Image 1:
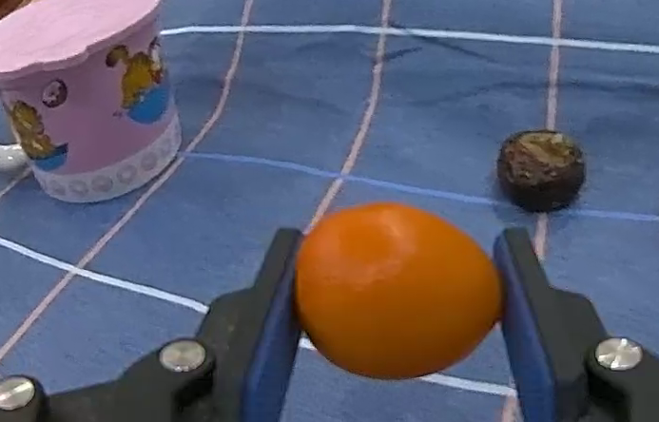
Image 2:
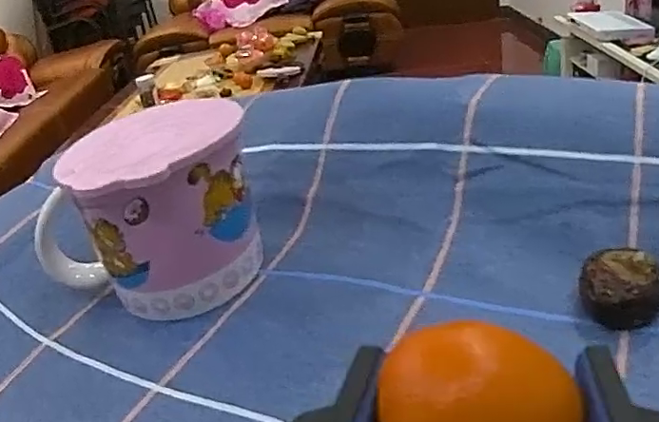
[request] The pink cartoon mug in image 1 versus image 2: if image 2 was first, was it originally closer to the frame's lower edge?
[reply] yes
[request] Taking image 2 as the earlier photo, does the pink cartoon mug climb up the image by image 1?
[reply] yes
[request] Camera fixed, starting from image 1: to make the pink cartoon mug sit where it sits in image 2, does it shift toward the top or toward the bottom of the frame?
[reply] toward the bottom
